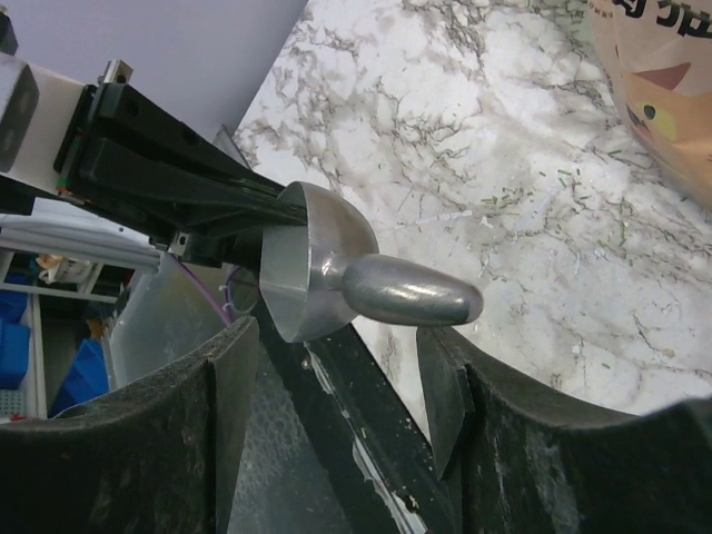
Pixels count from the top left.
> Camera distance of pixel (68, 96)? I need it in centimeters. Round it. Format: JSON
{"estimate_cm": 22}
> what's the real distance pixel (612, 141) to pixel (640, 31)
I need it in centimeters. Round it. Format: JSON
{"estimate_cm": 17}
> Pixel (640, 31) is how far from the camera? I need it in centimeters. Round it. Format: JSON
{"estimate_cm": 18}
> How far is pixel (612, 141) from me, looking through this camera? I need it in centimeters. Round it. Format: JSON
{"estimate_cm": 33}
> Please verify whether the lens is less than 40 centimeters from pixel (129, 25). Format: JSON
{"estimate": false}
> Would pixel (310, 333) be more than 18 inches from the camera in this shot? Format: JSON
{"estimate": false}
